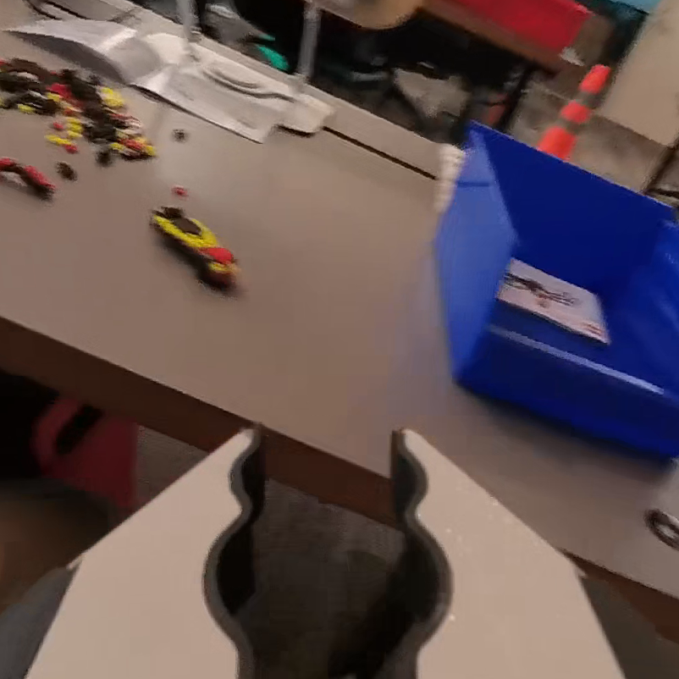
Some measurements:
(1) checking depth order, the spot at pixel (336, 374) or the spot at pixel (305, 673) nearer the camera?
Solution: The spot at pixel (336, 374).
(2) Looking at this photo, what's the depth of the spot at pixel (367, 156) in millimetres?
Solution: 853 millimetres.
(3) What is the depth value of the grey table @ (64, 316) in millimetres?
Solution: 379 millimetres.
(4) Which is closer: the spot at pixel (168, 549), the spot at pixel (547, 16)?
Solution: The spot at pixel (168, 549).
